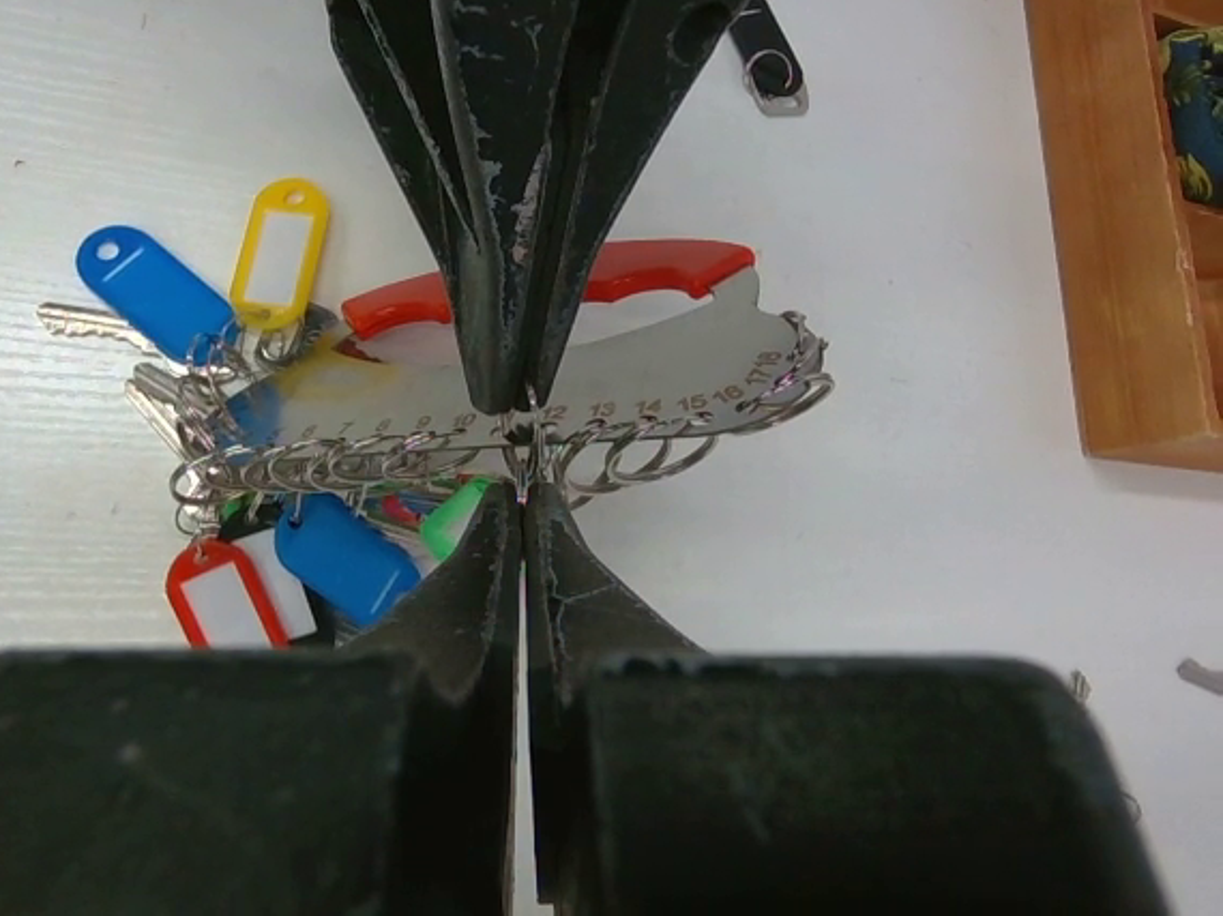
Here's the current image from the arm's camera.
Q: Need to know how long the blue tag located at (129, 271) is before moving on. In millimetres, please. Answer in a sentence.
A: Based on the photo, the length of the blue tag located at (129, 271) is estimated at 44 millimetres.
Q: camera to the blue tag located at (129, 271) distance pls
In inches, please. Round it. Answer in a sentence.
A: The distance from the camera to the blue tag located at (129, 271) is 9 inches.
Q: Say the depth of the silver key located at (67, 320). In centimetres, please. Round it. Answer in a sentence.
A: The camera is separated from the silver key located at (67, 320) by 22 centimetres.
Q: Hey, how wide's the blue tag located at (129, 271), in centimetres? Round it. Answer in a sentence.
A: From the image, the width of the blue tag located at (129, 271) is estimated at 2 centimetres.
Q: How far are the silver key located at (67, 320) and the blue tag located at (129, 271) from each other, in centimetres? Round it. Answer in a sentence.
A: The real-world distance between the silver key located at (67, 320) and the blue tag located at (129, 271) is approximately 2 centimetres.
